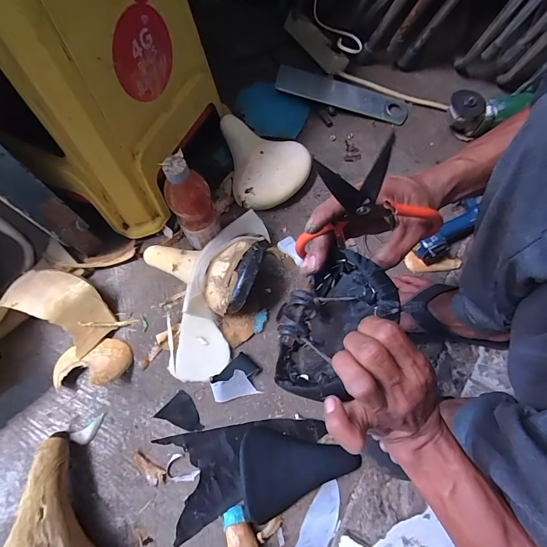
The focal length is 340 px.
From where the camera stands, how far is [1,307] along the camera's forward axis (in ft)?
1.778

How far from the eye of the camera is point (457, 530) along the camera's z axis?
0.918ft

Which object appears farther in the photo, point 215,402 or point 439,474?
point 215,402

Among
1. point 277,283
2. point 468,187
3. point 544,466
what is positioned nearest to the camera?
point 544,466

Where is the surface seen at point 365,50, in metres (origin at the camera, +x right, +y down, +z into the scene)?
(0.222, -0.539, 0.820)

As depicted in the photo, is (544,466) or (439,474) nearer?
(544,466)

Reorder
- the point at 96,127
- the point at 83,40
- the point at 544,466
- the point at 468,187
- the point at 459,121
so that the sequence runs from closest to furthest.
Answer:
the point at 544,466 → the point at 468,187 → the point at 83,40 → the point at 96,127 → the point at 459,121

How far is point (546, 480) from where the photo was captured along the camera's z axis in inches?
8.29

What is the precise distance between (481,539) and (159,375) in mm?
474

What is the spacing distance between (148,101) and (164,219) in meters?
0.216

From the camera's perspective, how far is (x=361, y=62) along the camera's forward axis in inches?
33.06

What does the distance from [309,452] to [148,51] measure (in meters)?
0.647

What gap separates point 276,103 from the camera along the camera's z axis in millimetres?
776

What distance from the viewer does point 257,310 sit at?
61.8 cm

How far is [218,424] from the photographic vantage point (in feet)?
1.809

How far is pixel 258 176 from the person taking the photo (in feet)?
2.197

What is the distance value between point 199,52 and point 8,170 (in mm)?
355

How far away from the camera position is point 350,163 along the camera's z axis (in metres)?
0.745

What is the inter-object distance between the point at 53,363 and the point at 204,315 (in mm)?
276

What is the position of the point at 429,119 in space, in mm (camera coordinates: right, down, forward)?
(364, -362, 793)

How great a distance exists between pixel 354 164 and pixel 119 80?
1.576 ft

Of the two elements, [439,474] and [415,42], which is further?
[415,42]

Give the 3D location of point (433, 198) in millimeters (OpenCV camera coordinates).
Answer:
(157, -74, 333)
